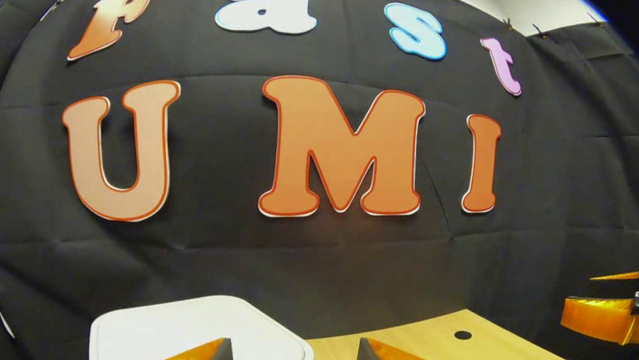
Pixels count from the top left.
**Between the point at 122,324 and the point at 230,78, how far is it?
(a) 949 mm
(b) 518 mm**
b

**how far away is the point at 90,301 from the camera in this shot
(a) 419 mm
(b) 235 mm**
a

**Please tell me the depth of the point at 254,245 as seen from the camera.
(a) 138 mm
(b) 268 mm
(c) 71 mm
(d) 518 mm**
d

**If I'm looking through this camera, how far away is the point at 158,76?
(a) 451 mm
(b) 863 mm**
a

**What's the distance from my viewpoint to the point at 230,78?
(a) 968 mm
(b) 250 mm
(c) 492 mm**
c

